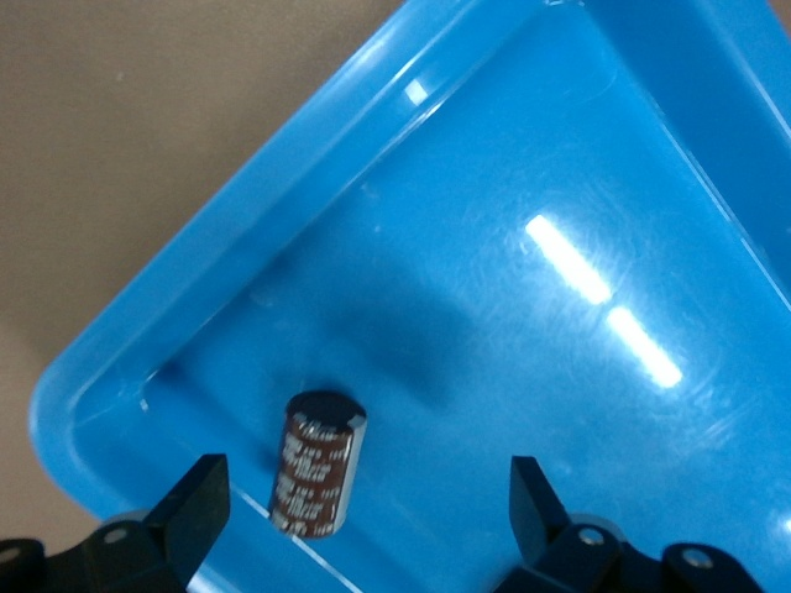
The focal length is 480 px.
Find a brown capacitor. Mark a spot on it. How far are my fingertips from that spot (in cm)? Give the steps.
Where the fingertips would meet: pixel (369, 482), depth ≈ 16.4 cm
Brown capacitor: pixel (318, 462), depth ≈ 16.3 cm
Forward = object depth - fingertip depth = 16.3 - 16.4 = -0.1 cm
Right of the fingertips ≈ -1.7 cm
Down from the fingertips ≈ -0.7 cm
Total distance = sqrt(forward^2 + right^2 + down^2) = sqrt((-0.1)^2 + (-1.7)^2 + (-0.7)^2) = 1.8 cm
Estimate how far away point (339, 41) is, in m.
0.154
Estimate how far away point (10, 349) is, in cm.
18.3
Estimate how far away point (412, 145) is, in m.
0.159
